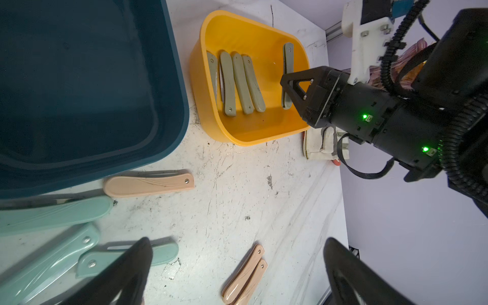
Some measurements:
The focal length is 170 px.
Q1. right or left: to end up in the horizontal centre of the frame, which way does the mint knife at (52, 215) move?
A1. right

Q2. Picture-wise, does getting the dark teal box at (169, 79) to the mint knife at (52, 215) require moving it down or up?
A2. down

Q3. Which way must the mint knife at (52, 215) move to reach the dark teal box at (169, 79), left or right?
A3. right

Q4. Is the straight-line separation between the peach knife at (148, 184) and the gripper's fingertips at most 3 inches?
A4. no

